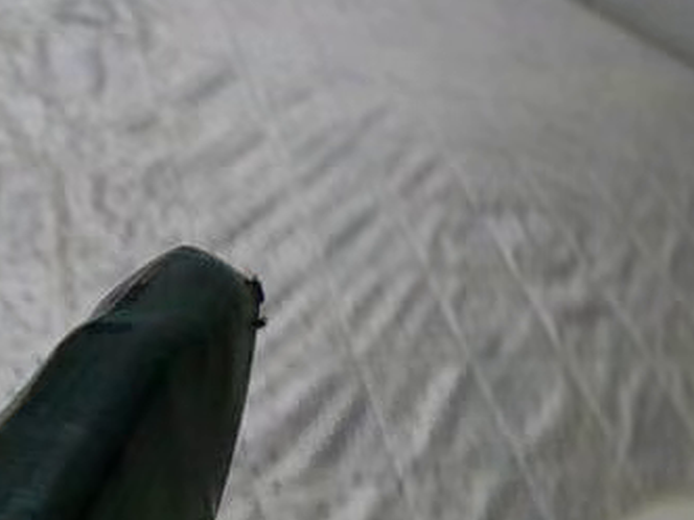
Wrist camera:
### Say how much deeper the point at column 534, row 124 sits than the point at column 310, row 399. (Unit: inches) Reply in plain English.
The distance from the camera to the point at column 534, row 124 exceeds that to the point at column 310, row 399 by 13.9 inches.

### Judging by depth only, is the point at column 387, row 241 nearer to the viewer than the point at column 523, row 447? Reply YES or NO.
NO

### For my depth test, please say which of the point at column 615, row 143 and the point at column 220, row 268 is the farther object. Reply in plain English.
As for the point at column 615, row 143 and the point at column 220, row 268, the farther away is the point at column 615, row 143.

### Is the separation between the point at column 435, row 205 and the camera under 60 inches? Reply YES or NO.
YES

